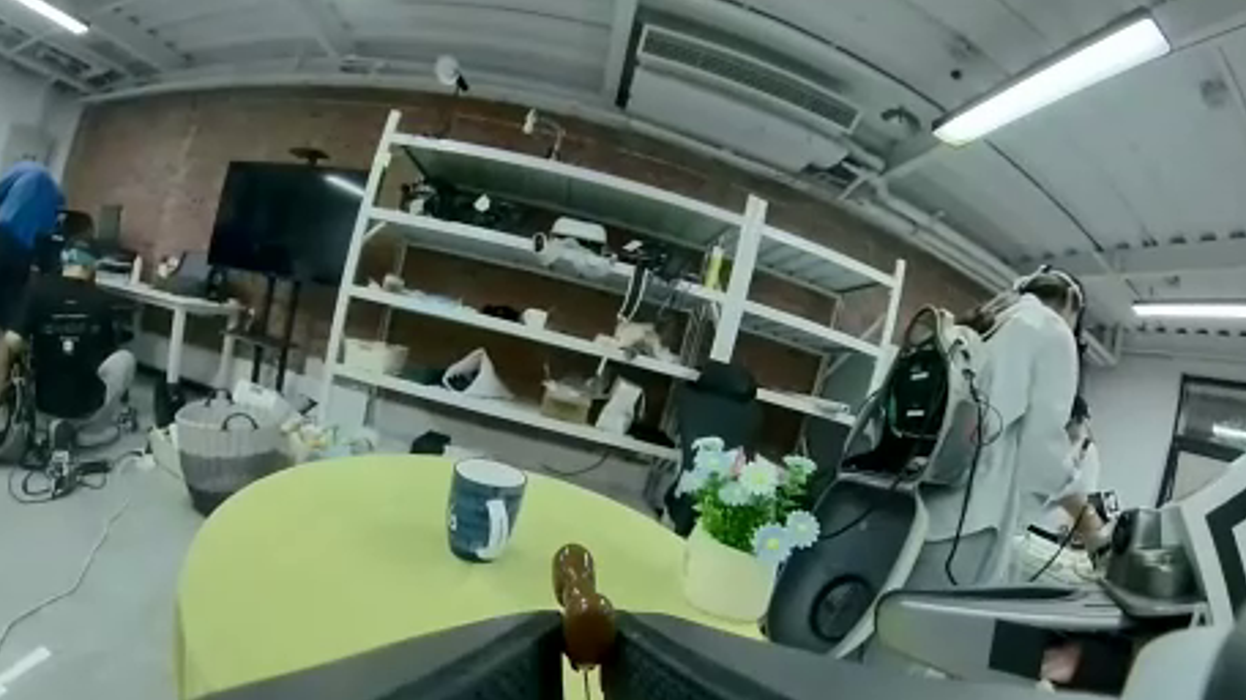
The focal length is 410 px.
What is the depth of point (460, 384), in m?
2.340
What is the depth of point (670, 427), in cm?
290.5
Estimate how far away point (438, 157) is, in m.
2.171
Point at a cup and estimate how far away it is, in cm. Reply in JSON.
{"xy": [487, 488], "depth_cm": 40.7}
